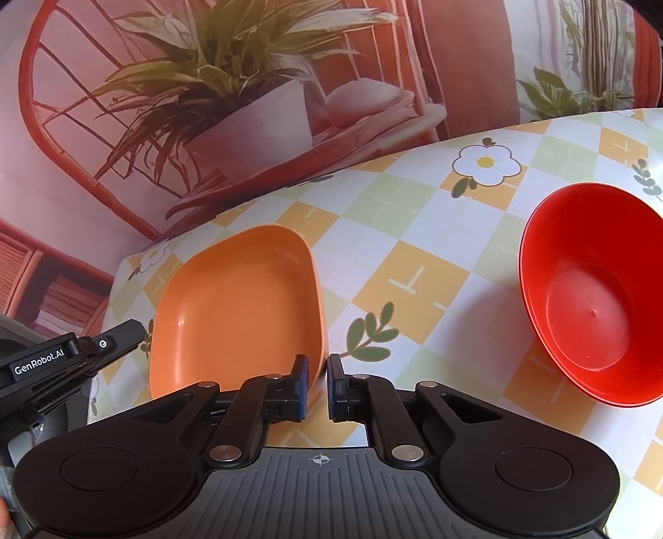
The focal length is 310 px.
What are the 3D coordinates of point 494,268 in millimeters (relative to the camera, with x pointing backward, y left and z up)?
(-175, -112, 14)

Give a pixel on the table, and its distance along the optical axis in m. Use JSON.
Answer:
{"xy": [414, 270], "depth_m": 0.199}

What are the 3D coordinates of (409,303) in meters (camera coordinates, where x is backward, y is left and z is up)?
(-0.190, -0.057, -0.009)

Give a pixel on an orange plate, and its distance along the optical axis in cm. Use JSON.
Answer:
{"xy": [236, 307], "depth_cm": 21.2}

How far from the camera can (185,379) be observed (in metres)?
0.199

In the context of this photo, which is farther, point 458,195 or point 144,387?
point 144,387

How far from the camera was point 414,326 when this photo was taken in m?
0.182

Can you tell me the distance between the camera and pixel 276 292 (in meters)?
0.201

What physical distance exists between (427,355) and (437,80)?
0.315 meters

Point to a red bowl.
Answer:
[593,299]

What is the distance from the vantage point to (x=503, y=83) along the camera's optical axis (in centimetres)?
28.0

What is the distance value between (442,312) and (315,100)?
0.259 metres

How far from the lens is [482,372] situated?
15.3cm

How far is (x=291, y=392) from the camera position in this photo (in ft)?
0.315

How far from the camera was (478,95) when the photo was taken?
11.75 inches

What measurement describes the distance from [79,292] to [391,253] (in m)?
0.512

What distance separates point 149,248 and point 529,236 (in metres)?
0.442

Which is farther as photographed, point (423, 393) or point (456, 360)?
point (456, 360)

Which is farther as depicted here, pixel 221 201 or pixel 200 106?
pixel 221 201

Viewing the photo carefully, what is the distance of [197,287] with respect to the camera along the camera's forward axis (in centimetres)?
22.9
